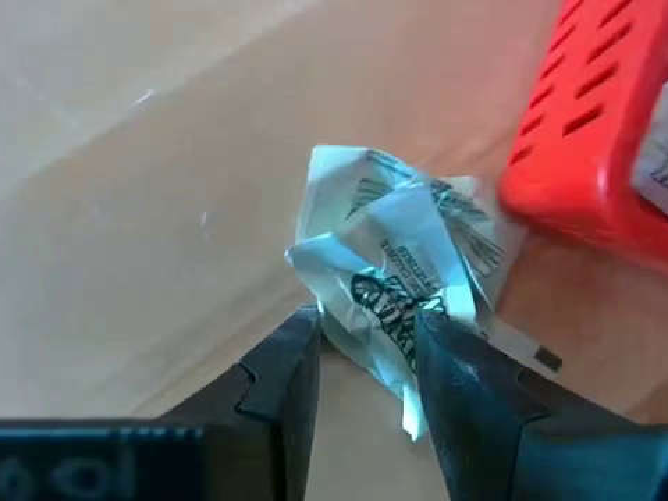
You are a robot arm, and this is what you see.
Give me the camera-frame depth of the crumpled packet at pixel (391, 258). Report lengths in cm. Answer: Approximately 9.6 cm
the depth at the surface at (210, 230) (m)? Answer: Approximately 0.103 m
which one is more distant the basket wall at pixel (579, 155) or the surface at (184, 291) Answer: The surface at (184, 291)
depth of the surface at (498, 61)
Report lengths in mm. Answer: Approximately 112 mm
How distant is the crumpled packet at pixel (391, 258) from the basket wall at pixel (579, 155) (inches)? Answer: Approximately 1.6 in
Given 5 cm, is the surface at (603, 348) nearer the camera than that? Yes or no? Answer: No
